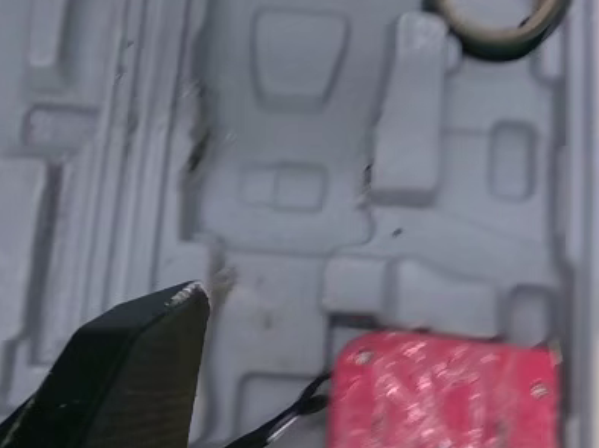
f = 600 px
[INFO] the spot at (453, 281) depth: 155 millimeters
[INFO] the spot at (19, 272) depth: 163 millimeters
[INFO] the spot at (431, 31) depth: 169 millimeters
